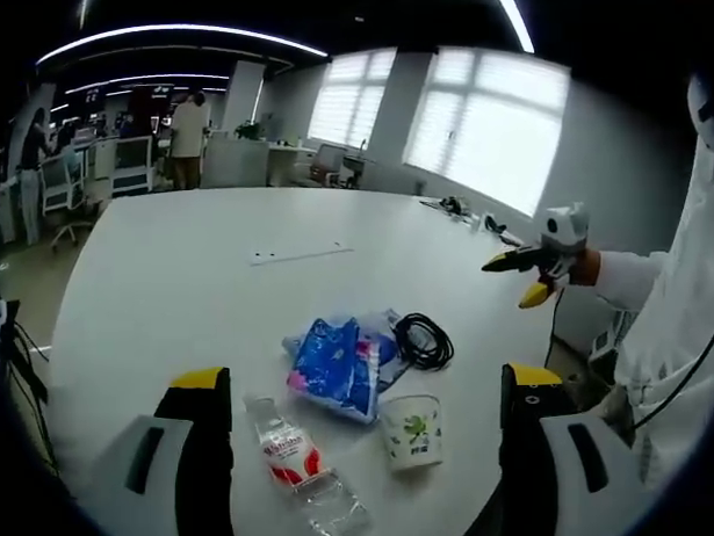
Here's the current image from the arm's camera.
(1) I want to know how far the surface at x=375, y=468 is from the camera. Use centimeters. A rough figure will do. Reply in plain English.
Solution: Along the camera's viewing axis, the surface at x=375, y=468 is 20 centimeters out.
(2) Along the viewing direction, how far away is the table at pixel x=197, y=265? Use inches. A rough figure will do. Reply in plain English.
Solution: The table at pixel x=197, y=265 lies at roughly 17 inches from the camera.
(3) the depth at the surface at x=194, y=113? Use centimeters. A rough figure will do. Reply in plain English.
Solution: The camera sees the surface at x=194, y=113 at a depth of 168 centimeters.
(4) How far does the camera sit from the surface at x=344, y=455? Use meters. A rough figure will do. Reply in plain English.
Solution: The surface at x=344, y=455 sits 0.21 meters from the camera.
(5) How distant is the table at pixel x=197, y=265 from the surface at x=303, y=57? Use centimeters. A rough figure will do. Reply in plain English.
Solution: A straight line from the surface at x=303, y=57 to the table at pixel x=197, y=265 would be 556 centimeters long.
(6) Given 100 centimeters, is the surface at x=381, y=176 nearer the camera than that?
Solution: Nope.
